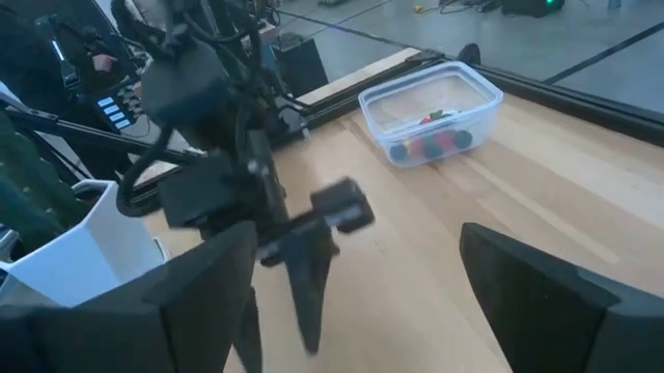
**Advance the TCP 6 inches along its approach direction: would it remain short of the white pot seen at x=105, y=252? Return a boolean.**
True

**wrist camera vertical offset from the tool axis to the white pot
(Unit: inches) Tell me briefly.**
5.6 inches down in the wrist view.

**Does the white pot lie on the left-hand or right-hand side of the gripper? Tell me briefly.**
Looks like left.

